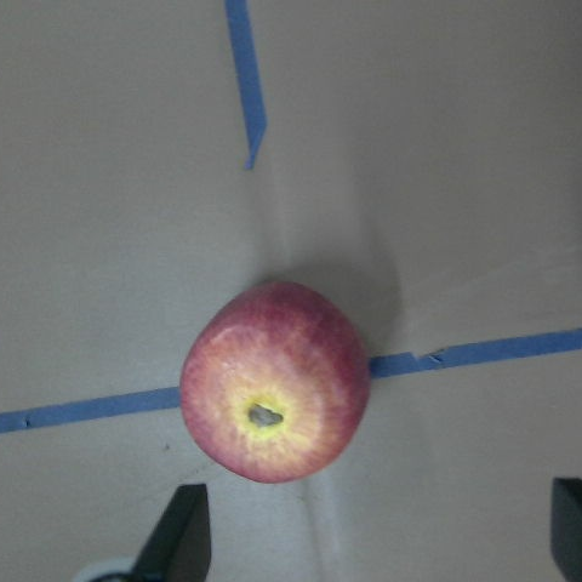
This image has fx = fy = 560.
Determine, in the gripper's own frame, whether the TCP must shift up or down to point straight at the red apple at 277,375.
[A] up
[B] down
A
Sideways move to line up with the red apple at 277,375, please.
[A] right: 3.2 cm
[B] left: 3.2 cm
B
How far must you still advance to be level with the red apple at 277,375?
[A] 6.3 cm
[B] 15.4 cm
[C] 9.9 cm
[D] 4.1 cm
D
